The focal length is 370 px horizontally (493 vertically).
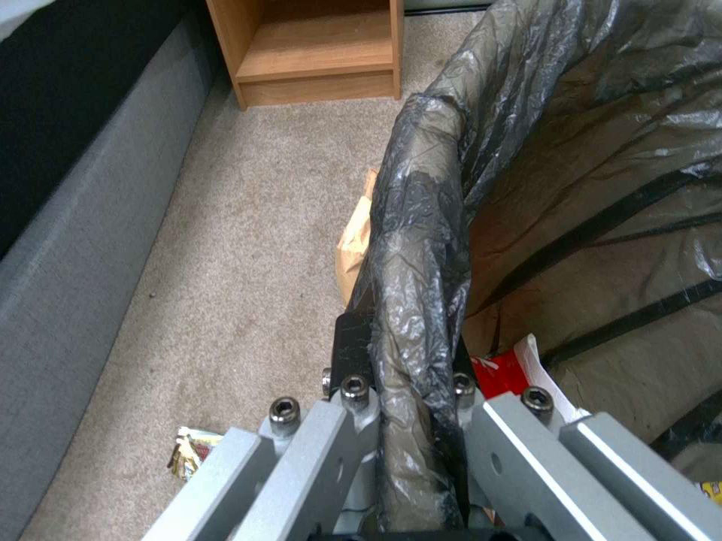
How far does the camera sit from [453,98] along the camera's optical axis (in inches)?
5.91

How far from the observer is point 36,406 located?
466mm

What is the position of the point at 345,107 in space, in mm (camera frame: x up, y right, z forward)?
(281, -35, 823)

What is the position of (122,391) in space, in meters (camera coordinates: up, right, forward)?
(-0.133, -0.358, 0.548)

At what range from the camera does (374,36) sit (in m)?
0.835

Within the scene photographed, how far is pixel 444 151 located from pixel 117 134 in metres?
0.638

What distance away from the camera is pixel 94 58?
53.7 cm

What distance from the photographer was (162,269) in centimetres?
65.3

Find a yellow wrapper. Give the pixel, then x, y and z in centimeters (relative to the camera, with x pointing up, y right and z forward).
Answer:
[189, 454], at (-16.5, -21.0, 44.5)

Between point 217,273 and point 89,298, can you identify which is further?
point 217,273

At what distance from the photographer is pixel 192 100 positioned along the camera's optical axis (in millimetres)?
832

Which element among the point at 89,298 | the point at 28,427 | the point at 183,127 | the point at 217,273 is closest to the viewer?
the point at 28,427

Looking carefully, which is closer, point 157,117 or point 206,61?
point 157,117

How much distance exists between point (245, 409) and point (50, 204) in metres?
0.338

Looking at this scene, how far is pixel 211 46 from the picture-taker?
91.3 cm

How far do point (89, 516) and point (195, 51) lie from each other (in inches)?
28.55

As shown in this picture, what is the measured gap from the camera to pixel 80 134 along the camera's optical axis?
1.732 ft

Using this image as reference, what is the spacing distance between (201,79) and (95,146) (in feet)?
1.217
